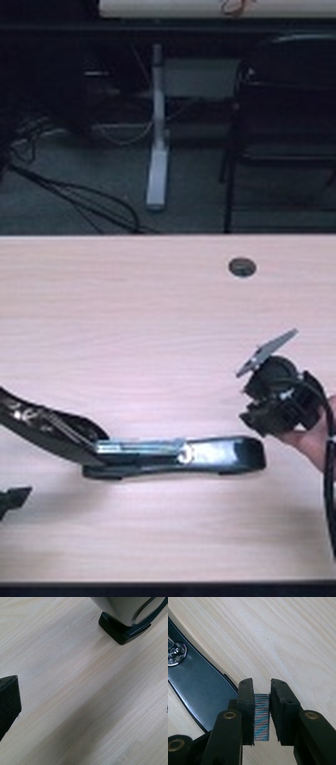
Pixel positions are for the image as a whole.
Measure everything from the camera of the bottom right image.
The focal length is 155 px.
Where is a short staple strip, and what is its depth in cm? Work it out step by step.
Location: (261, 714)
Edge pixels: (261, 740), (262, 694)
Span in the image = √((262 − 261)² + (740 − 694)²) = 46 px
Real span ≈ 2.9 cm
Distance = focal length × real span / span in the image = 155 × 2.9 / 46 = 9.8 cm
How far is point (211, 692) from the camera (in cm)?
14.5
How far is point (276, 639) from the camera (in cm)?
17.2
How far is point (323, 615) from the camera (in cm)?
17.9
